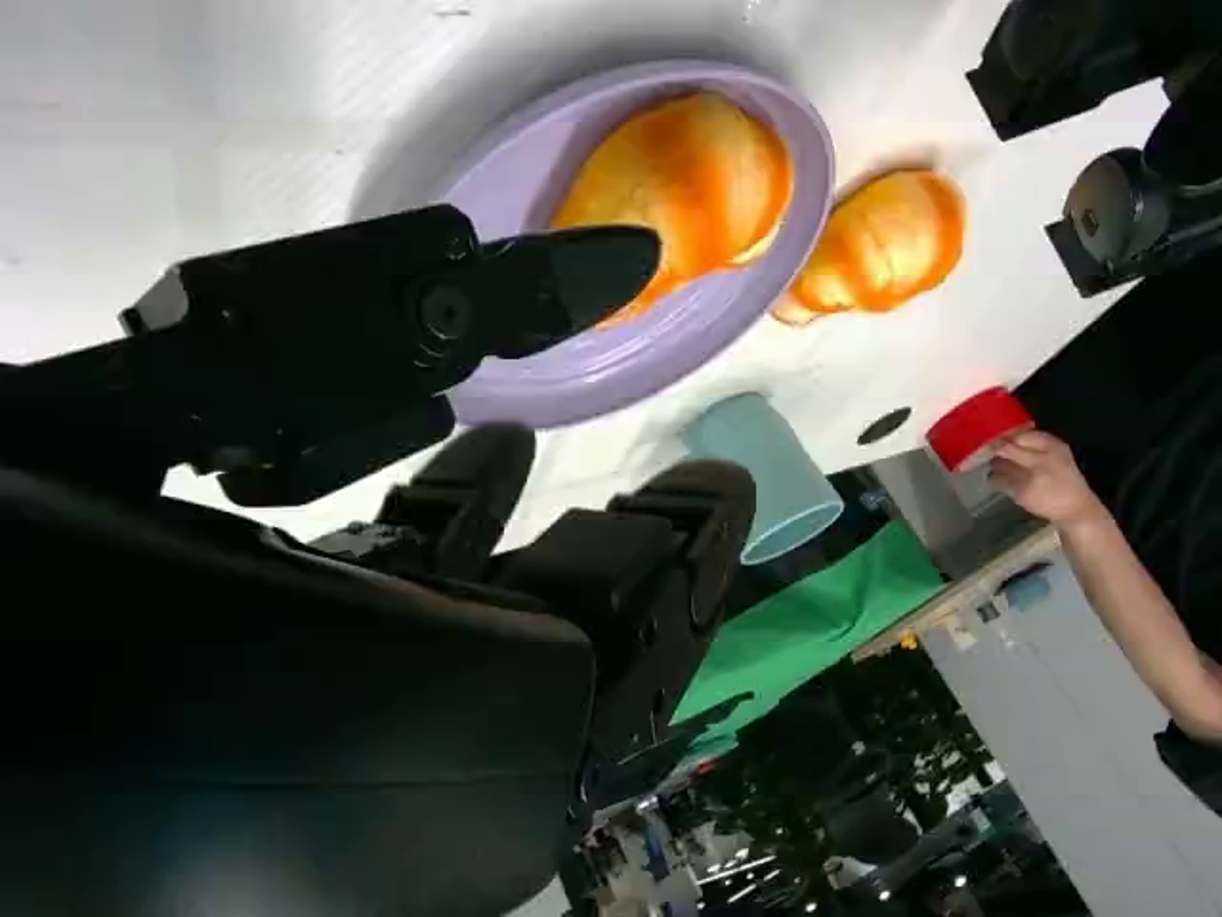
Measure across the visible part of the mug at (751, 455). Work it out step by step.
Actual size ≈ 10.8 cm
Edge pixels: (722, 401), (799, 545)
Size in the image = √((799 − 722)² + (545 − 401)²) = 163 px
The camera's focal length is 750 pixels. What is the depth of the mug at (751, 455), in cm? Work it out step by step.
Depth = focal length × actual size / size in the image = 750 × 10.8 / 163 = 49.7 cm
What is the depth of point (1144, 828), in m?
2.17
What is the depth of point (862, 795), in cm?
218.8
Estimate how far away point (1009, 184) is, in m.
0.42
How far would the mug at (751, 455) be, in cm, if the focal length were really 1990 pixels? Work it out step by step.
Depth = focal length × actual size / size in the image = 1990 × 10.8 / 163 = 131.9 cm
